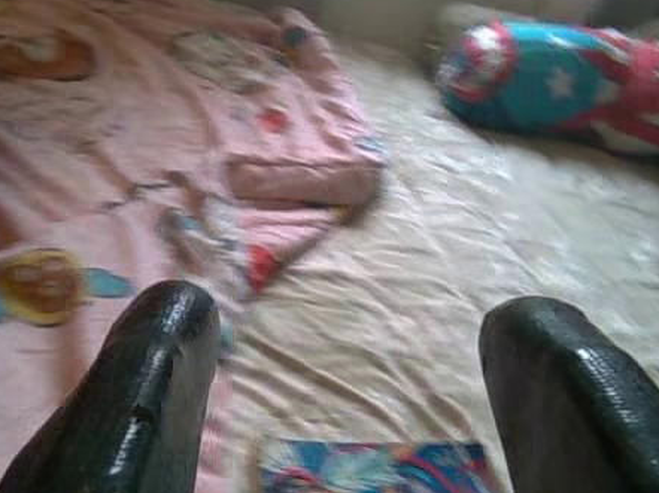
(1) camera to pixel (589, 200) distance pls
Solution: 118 centimeters
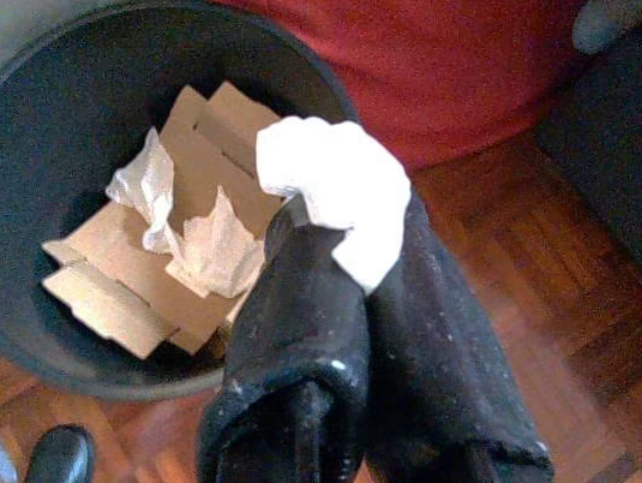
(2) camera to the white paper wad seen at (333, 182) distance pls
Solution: 7 centimeters
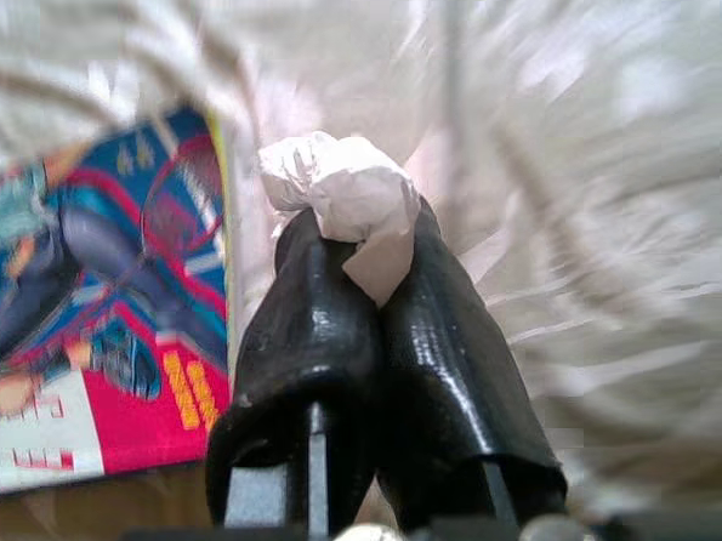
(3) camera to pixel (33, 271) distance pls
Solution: 20 centimeters
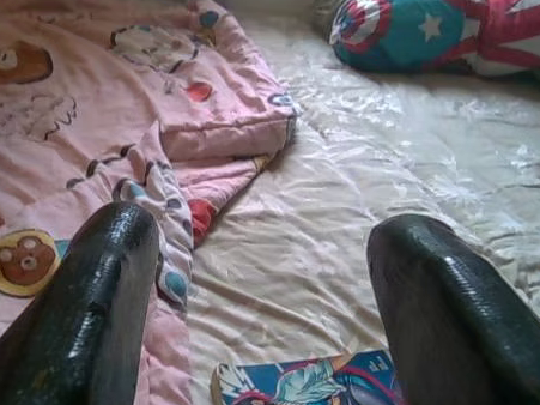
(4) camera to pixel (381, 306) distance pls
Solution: 10 centimeters
